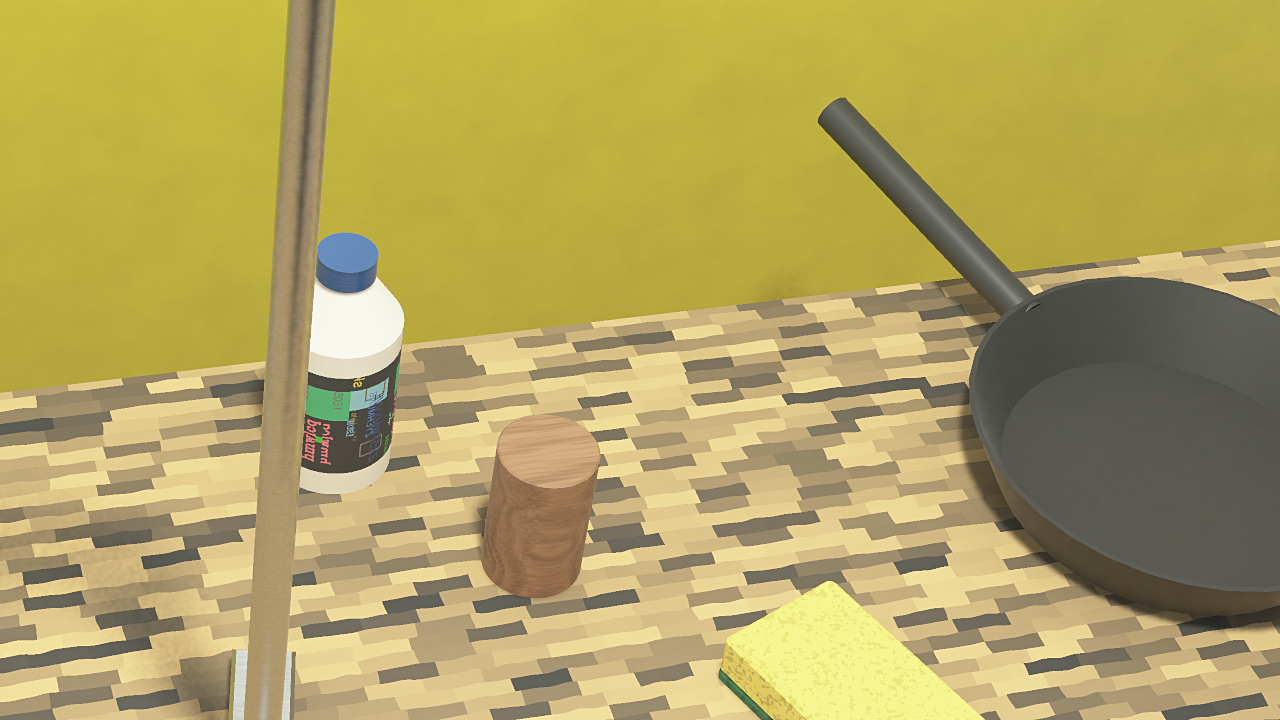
In this image, the depth of the cylinder near column 539, row 505 is roughly 1.3m.
The image puts the pan near column 1117, row 413 at a depth of 1.5m.
The true length of the cylinder near column 539, row 505, not its pixel size, is 0.1m.
